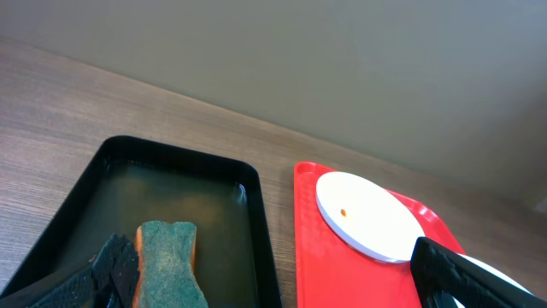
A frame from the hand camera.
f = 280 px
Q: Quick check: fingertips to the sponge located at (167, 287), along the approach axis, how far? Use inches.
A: Roughly 2.9 inches.
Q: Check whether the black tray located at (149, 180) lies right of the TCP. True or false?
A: false
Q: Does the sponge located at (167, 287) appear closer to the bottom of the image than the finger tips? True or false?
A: True.
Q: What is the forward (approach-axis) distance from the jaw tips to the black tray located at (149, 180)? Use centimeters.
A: About 21.6 centimeters.
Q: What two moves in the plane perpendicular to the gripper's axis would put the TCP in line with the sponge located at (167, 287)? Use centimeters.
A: The in-plane displacement from the gripper axis to the sponge located at (167, 287) amounts to 8.1 centimeters left and 11.3 centimeters down.
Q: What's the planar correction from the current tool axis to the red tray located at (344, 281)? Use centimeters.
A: To center the red tray located at (344, 281) on the tool axis, the gripper moves 8.3 centimeters right and 20.1 centimeters down.
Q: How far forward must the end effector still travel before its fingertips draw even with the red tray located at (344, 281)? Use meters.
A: About 0.154 meters along the axis.
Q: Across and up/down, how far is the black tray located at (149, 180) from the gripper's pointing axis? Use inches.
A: The gripper should go 6.0 inches left and 4.0 inches down.
